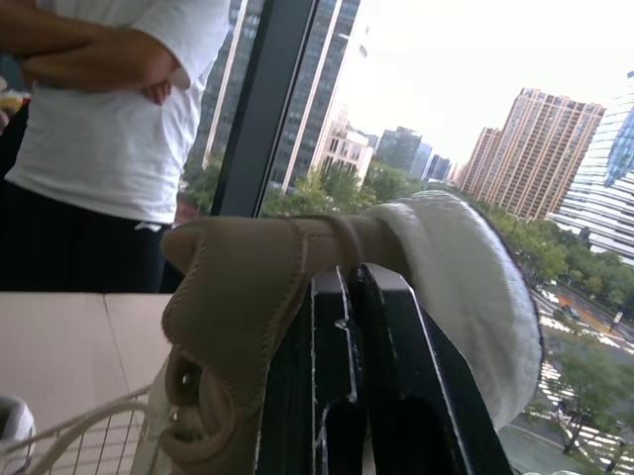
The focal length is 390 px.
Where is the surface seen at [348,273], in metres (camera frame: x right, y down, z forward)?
(0.009, 0.009, 0.108)

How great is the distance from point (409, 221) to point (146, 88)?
0.874m

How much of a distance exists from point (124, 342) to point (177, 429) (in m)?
0.468

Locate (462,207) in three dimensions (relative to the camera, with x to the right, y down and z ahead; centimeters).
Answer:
(5.1, -1.1, 13.5)

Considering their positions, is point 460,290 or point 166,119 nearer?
point 460,290

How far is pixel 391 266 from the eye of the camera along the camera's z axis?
0.385 ft

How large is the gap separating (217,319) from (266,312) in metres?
0.013

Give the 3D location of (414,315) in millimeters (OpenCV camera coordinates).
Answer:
(18, 14, 72)

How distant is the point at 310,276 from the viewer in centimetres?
10.5

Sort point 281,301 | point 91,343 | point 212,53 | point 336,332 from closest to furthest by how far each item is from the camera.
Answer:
point 336,332 < point 281,301 < point 91,343 < point 212,53

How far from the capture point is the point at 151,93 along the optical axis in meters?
0.837

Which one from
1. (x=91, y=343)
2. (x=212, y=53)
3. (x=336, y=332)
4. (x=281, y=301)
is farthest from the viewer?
(x=212, y=53)

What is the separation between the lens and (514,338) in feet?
0.365

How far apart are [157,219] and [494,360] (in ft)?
3.056

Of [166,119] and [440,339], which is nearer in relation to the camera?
[440,339]

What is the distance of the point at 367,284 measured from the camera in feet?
0.281

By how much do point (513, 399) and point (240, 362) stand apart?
77mm

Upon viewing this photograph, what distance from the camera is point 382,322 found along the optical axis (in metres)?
0.070

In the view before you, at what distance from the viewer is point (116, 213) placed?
0.890 metres

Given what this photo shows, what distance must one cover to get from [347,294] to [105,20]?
0.962m

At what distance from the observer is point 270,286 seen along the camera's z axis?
103 millimetres

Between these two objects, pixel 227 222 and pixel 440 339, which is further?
pixel 227 222

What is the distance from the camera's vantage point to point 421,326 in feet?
0.229
